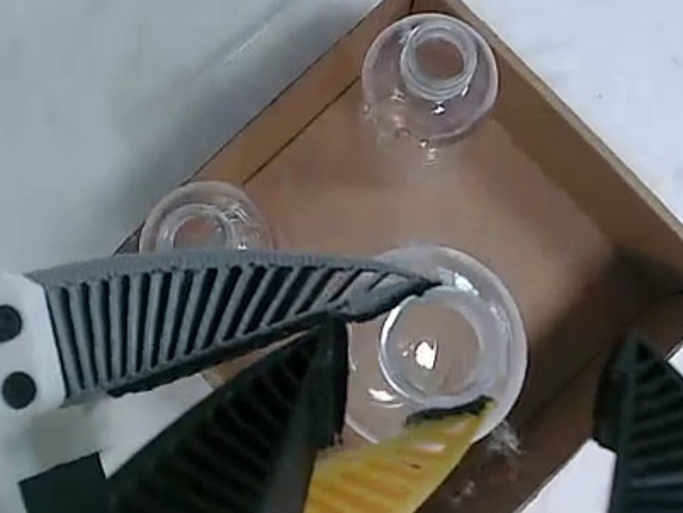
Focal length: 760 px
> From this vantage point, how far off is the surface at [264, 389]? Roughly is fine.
Approx. 12 centimeters
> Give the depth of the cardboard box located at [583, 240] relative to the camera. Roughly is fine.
Approx. 31 centimeters
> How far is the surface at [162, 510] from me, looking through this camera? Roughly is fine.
Approx. 9 centimeters
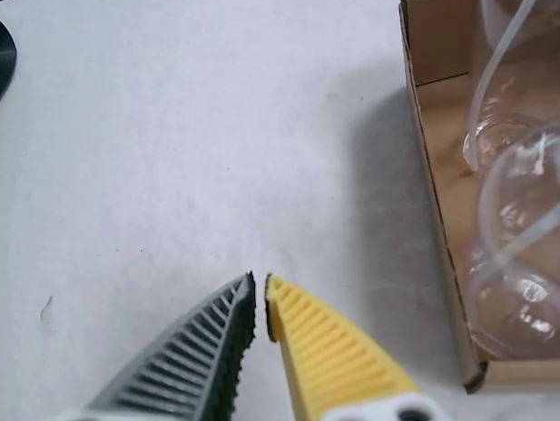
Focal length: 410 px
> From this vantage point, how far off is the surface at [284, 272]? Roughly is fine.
Approx. 19 centimeters
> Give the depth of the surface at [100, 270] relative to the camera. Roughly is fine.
Approx. 22 centimeters
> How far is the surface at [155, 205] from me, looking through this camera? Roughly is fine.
Approx. 23 centimeters
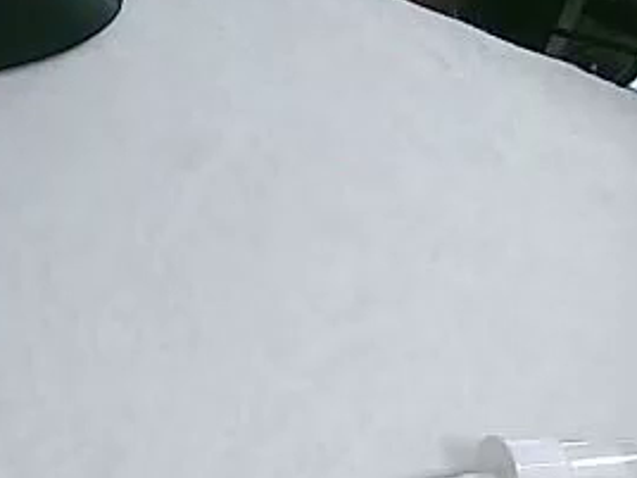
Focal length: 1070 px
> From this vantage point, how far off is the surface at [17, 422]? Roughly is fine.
Approx. 27 centimeters
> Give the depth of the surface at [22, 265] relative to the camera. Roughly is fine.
Approx. 32 centimeters
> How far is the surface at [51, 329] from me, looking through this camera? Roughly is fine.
Approx. 30 centimeters
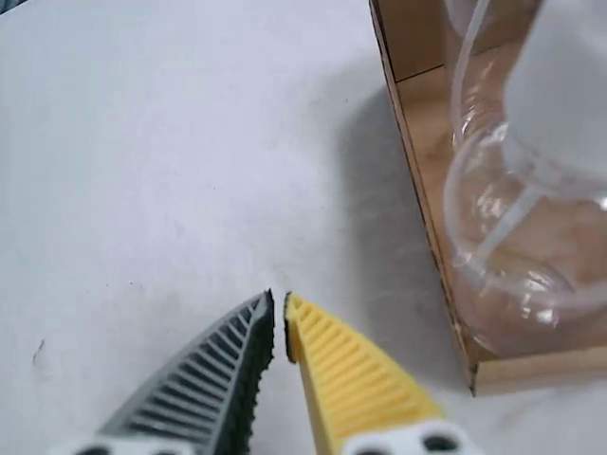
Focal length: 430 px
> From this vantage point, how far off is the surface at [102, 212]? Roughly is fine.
Approx. 25 centimeters
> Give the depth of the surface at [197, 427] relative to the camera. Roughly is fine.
Approx. 8 centimeters
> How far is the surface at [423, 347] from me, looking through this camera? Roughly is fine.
Approx. 16 centimeters
